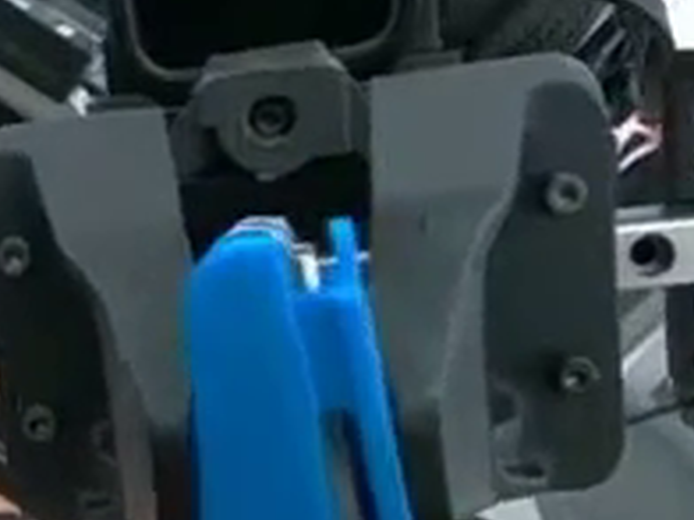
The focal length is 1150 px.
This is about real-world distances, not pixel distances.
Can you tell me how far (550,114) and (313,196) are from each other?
3.5 centimetres

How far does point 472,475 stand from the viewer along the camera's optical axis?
0.353 ft

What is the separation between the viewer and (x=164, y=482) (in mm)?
110

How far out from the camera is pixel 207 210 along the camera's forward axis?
0.17 meters

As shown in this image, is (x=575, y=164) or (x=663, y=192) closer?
(x=575, y=164)

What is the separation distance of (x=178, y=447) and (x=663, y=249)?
90 mm

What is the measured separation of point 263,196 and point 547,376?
0.05m

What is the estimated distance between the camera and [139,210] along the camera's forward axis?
0.480 ft

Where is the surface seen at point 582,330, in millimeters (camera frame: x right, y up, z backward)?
(29, -10, -160)

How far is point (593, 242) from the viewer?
15.7cm

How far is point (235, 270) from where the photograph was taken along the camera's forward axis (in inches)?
3.54

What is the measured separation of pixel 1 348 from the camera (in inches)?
6.10

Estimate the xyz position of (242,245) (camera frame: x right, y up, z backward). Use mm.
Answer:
(-8, 1, -90)

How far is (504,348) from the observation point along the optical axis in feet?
0.52

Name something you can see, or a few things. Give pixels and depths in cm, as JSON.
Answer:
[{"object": "blue stapler", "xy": [302, 465], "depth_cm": 9.2}]

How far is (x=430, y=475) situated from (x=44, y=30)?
96.1cm
